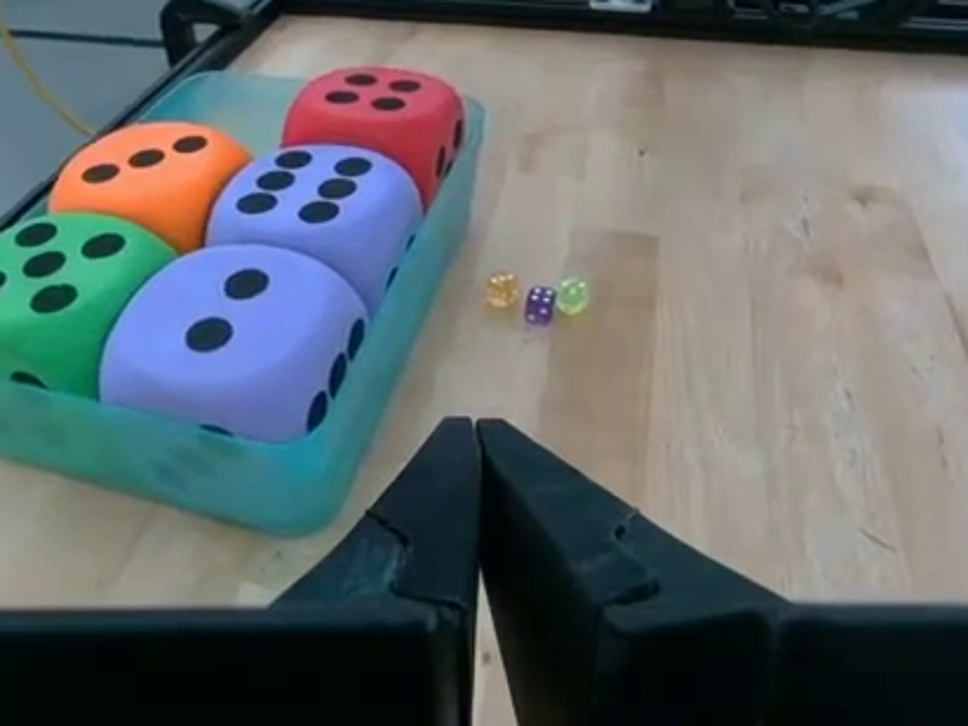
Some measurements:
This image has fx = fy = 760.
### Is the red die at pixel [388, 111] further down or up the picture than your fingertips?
up

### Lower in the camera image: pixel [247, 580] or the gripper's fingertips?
pixel [247, 580]

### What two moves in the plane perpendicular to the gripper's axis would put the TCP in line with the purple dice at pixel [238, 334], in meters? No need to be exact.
0.07m left, then 0.04m down

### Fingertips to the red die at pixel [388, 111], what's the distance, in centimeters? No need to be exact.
29cm

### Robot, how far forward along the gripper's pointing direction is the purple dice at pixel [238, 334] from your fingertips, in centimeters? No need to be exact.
15cm

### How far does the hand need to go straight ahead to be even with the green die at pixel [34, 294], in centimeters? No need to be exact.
17cm

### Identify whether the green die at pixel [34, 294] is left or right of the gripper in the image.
left

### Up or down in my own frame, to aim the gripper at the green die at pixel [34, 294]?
down

